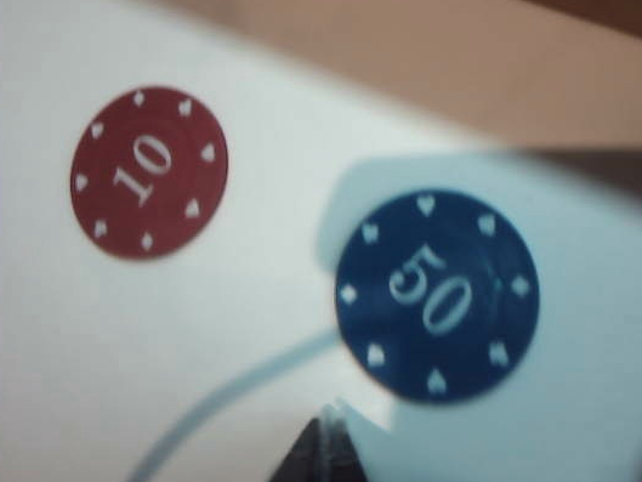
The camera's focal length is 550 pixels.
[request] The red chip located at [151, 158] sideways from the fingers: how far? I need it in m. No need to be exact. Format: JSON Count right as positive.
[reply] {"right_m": -0.04}
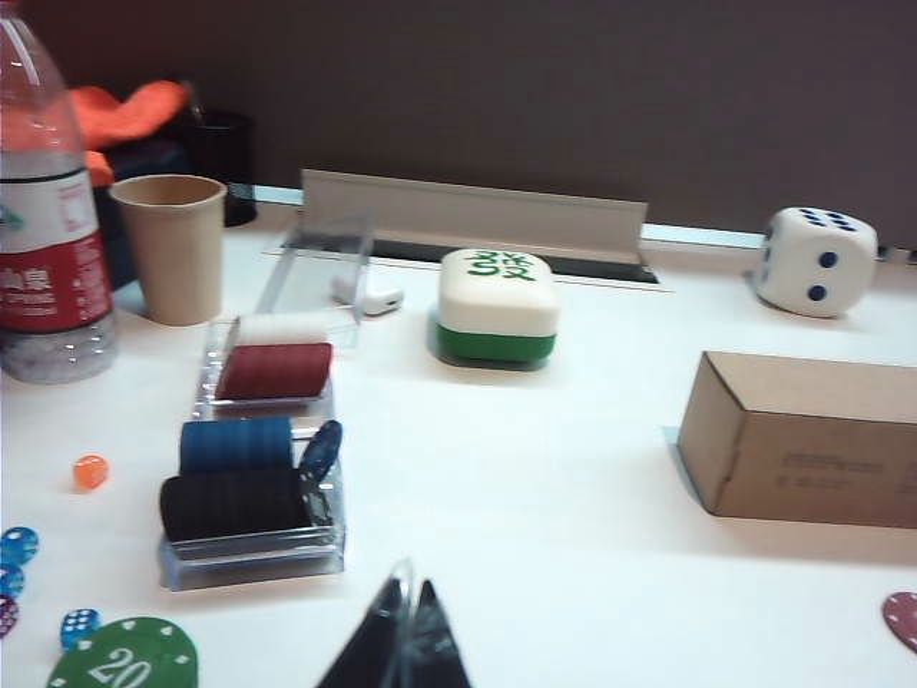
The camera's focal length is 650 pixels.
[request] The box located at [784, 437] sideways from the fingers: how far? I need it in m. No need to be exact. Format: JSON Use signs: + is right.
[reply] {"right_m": 0.17}
